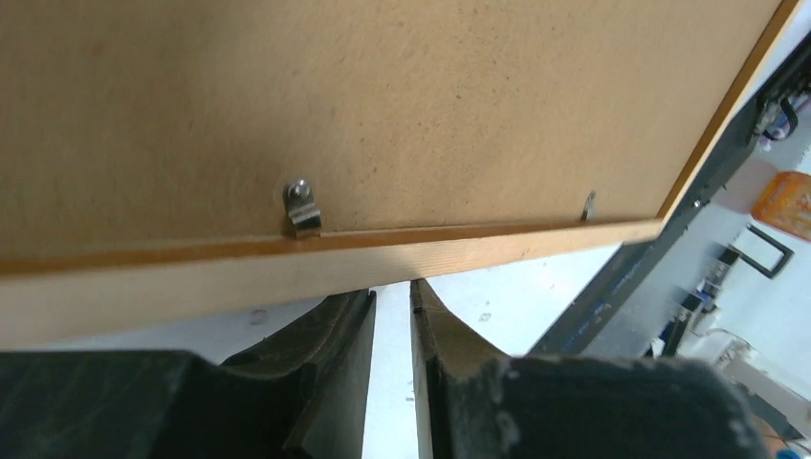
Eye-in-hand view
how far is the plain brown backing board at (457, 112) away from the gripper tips 63 mm
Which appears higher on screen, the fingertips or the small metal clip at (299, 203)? the small metal clip at (299, 203)
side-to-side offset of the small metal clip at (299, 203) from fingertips 24 mm left
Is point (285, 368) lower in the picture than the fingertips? yes
